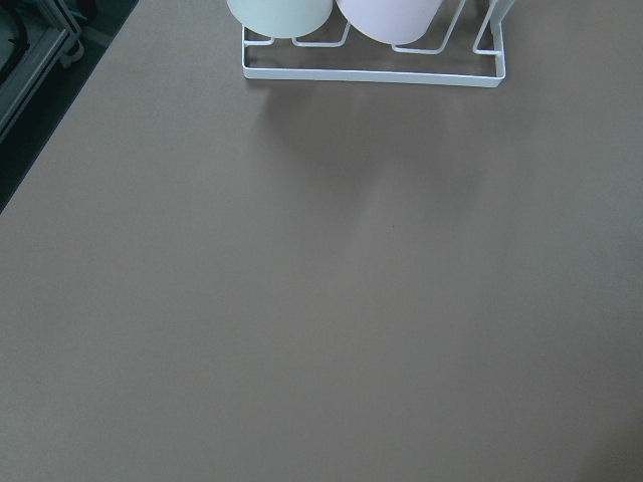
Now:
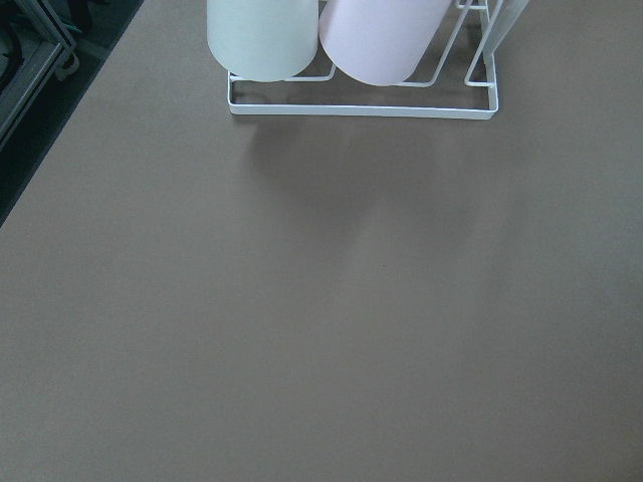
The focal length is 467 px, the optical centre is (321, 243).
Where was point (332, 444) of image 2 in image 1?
[342, 395]
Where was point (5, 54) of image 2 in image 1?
[11, 40]
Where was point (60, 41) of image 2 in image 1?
[66, 27]
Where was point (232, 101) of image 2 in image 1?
[246, 65]
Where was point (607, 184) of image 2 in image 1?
[610, 151]
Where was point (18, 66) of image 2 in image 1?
[24, 52]
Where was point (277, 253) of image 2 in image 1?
[290, 212]
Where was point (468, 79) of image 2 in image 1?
[476, 47]
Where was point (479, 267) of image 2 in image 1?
[486, 229]
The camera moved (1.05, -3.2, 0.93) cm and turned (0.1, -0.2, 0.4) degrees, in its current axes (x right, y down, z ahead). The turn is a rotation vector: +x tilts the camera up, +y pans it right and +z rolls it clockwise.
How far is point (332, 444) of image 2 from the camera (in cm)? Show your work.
Match in image 1: (342, 395)
Lens distortion: small
Corrected for the turn = (342, 395) rotated by (-0.1, 0.2, -0.4) degrees = (345, 396)
Disparity in y = 396 - 444 = -48 px
Pixels from centre = 396 - 243 = 153 px
Depth = (focal length × move down - pixels from centre × move ahead) / disparity = (467 × (-3.2) - 153 × 0.93) / (-48) = (-1494.4 - 142.29) / (-48) = -1636.69 / (-48) = 34.1 cm
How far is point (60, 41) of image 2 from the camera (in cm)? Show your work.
Match in image 1: (66, 27)
Lens distortion: small
Corrected for the turn = (66, 27) rotated by (-0.1, 0.2, -0.4) degrees = (67, 30)
Disparity in y = 30 - 41 = -11 px
Pixels from centre = 30 - 243 = -213 px
Depth = (focal length × move down - pixels from centre × move ahead) / disparity = (467 × (-3.2) - (-213) × 0.93) / (-11) = (-1494.4 - (-198.09)) / (-11) = -1296.31 / (-11) = 117.8 cm
